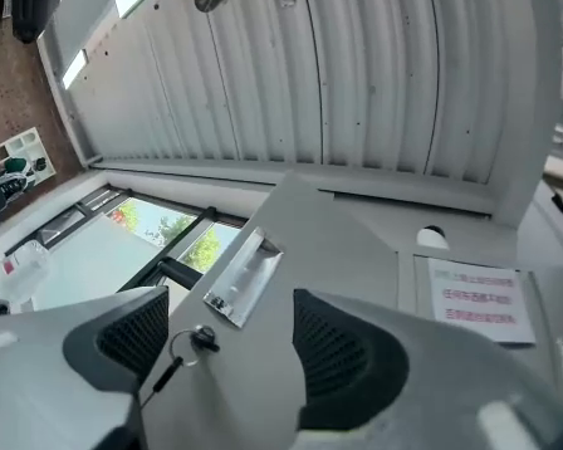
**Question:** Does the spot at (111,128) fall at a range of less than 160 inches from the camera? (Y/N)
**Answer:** Y

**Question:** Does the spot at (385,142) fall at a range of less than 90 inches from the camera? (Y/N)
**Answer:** Y

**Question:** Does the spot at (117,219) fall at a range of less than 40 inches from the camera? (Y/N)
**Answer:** N

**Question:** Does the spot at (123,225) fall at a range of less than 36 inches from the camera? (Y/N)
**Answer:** N

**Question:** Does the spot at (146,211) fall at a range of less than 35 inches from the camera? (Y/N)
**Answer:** N

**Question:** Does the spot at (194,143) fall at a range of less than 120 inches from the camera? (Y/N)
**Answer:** Y

